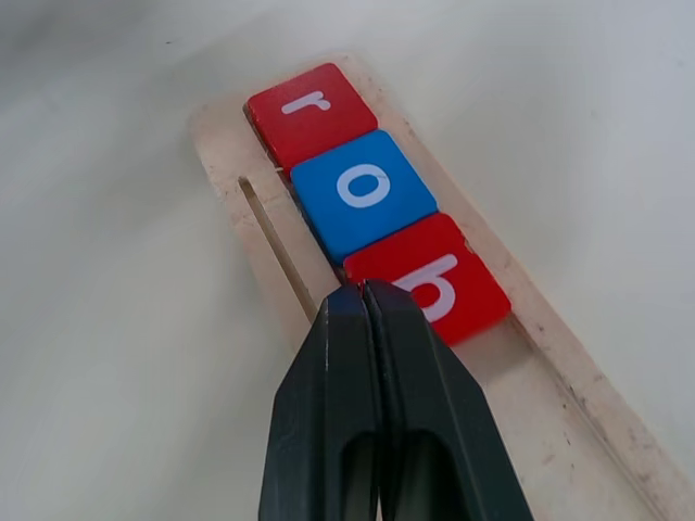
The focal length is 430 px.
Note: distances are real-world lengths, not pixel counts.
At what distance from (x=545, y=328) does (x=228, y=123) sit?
115 millimetres

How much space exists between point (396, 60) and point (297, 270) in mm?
91

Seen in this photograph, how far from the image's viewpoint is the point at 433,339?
0.236 feet

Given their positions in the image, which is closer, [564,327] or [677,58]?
[564,327]

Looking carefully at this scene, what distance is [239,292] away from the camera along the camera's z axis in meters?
0.13

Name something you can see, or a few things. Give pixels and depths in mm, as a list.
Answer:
- wooden tray [565, 369]: 102 mm

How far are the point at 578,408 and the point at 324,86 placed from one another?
0.12 metres

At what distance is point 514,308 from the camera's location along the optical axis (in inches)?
4.26

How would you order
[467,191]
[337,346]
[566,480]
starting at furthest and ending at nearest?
[467,191] > [566,480] > [337,346]

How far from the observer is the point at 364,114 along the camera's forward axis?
5.14 inches

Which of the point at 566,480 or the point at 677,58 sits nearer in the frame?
the point at 566,480

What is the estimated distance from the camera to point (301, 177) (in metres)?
0.12

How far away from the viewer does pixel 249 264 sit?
0.13 metres

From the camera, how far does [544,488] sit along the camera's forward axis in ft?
0.31

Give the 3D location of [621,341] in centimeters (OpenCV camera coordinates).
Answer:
(7.0, 2.0, 10.7)

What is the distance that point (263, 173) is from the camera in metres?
0.13

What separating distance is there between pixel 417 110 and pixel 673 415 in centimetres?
11.2

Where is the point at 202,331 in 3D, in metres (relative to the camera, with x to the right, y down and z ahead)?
(-0.039, 0.020, 0.121)
